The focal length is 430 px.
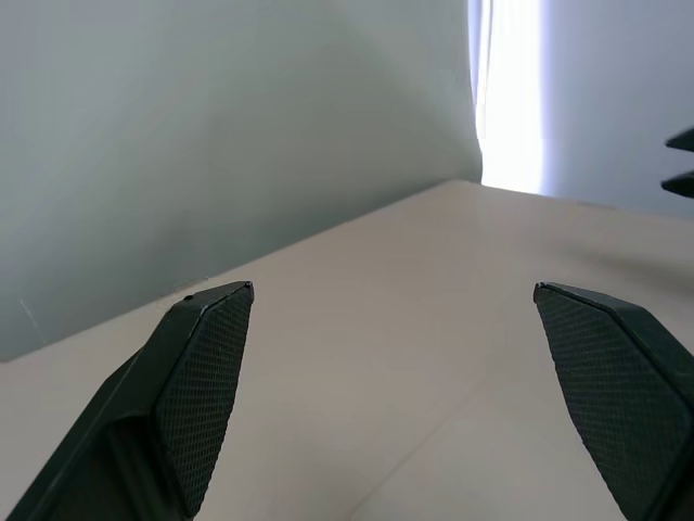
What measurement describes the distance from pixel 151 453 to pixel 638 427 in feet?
0.247

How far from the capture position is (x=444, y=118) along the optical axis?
93.4 centimetres

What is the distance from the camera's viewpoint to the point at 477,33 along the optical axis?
938 millimetres

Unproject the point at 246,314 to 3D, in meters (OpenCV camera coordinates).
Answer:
(-0.024, 0.012, 0.100)

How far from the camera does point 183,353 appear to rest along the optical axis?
67 mm

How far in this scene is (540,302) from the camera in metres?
0.103

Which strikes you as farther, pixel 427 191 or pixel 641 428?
pixel 427 191

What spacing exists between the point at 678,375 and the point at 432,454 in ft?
0.961

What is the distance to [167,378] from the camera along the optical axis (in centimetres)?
6.2

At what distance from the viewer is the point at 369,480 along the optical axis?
1.015ft

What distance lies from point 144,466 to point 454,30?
3.317 feet

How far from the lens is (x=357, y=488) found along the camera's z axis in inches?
11.94

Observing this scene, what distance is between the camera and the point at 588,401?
82mm

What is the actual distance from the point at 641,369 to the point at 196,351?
7.2 cm

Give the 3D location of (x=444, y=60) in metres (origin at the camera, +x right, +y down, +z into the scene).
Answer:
(0.202, -0.424, 0.892)

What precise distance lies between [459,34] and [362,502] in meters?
0.919

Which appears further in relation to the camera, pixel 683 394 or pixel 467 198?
pixel 467 198

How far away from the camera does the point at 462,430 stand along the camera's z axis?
339mm

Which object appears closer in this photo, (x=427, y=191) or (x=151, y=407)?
(x=151, y=407)

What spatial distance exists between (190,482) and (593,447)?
73 mm

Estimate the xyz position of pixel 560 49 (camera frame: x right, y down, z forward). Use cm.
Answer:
(43.9, -43.9, 87.2)
